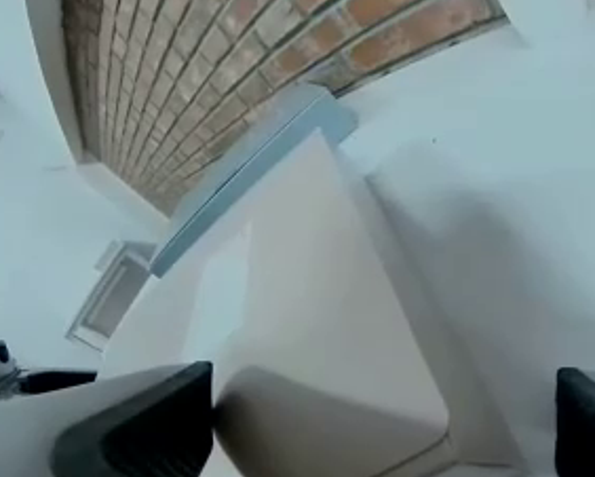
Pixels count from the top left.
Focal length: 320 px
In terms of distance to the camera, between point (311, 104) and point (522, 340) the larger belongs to point (311, 104).
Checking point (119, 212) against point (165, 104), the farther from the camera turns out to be point (119, 212).
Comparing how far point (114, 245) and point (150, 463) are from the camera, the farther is point (114, 245).
